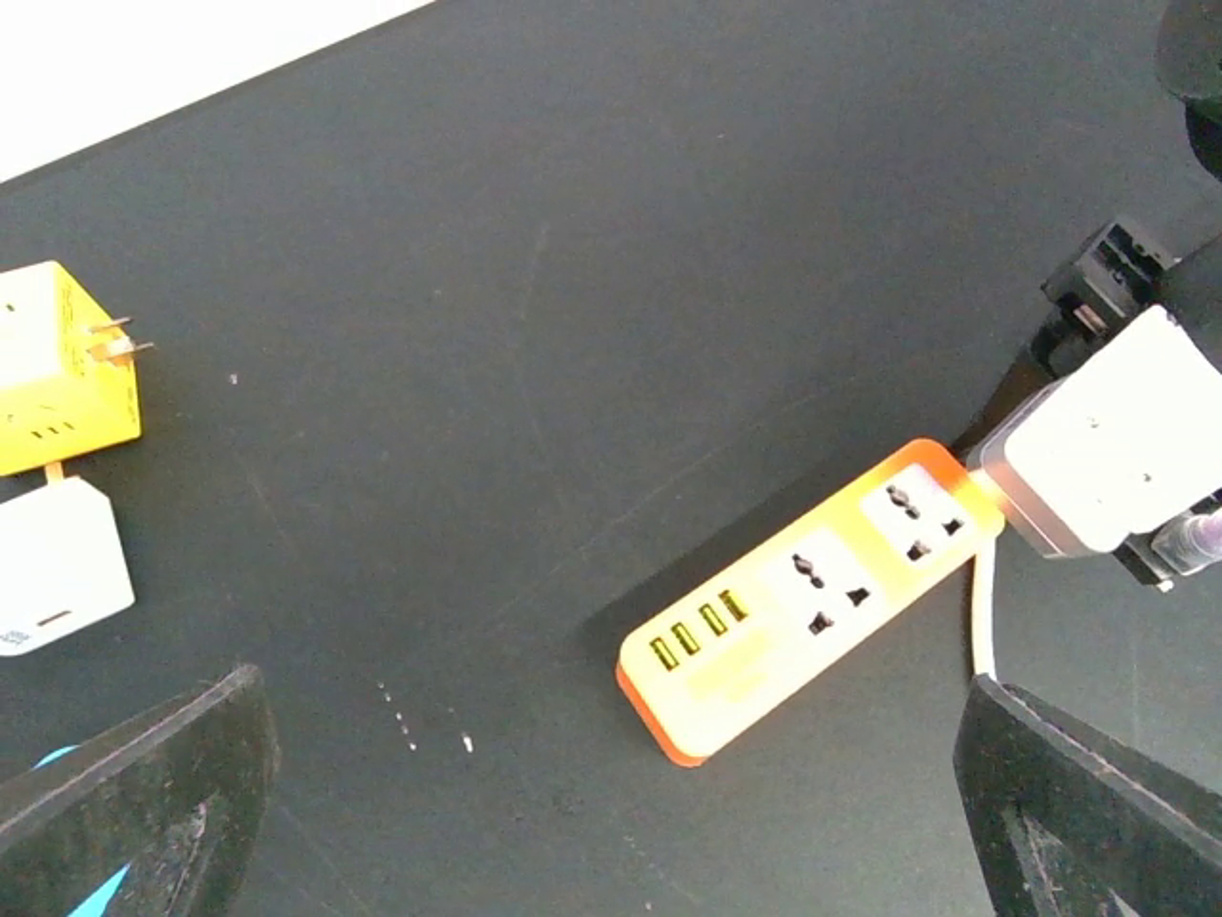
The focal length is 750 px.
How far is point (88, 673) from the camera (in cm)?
29.0
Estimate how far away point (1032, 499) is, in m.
0.212
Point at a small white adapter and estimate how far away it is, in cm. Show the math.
Location: (58, 564)
Edge pixels: (34, 492), (69, 633)
Size in the image = √((69 − 34)² + (633 − 492)²) = 145 px
Actual size ≈ 5.7 cm
Distance from the camera = focal length × actual size ÷ size in the image = 750 × 5.7 ÷ 145 = 29.5 cm
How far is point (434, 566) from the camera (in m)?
0.311
